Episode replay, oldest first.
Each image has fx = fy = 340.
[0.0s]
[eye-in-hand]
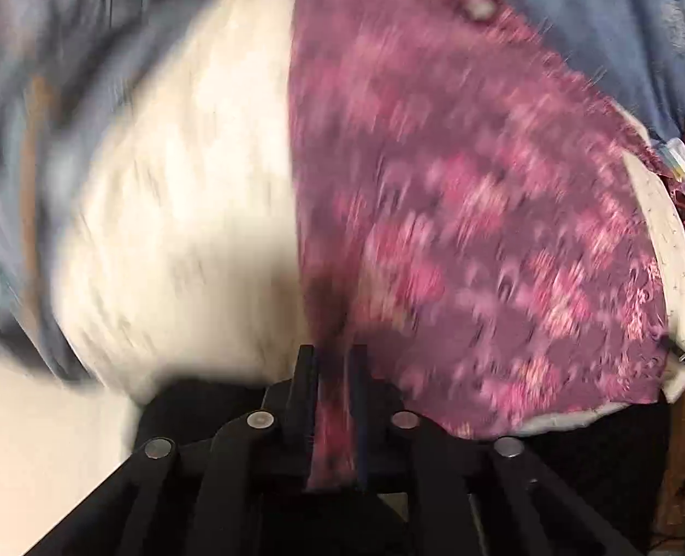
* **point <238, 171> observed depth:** 174 millimeters
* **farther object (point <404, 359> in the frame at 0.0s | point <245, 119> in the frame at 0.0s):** Point <245, 119> in the frame at 0.0s
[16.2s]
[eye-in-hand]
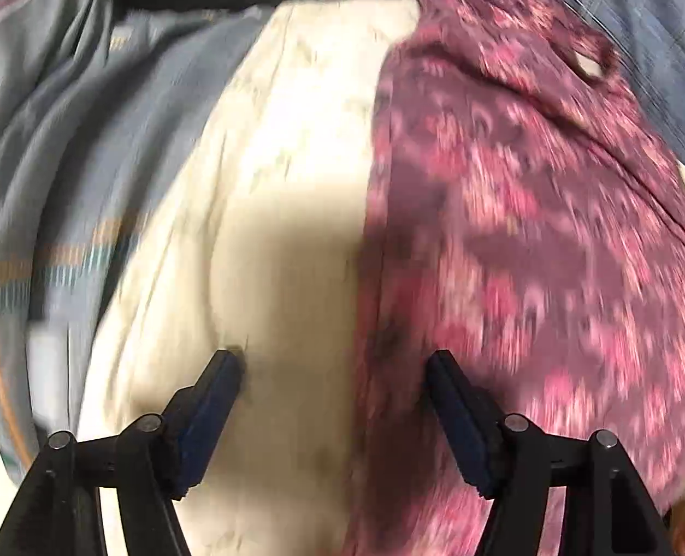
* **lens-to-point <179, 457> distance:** 64 millimeters
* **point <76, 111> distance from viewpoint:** 125 millimeters
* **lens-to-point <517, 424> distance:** 73 millimeters
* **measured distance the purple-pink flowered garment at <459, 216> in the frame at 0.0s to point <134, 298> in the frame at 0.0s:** 175 millimeters
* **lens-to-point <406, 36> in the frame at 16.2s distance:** 204 millimeters
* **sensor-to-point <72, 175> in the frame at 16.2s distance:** 124 millimeters
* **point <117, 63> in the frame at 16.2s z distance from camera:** 145 millimeters
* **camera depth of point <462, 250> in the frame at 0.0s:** 157 millimeters
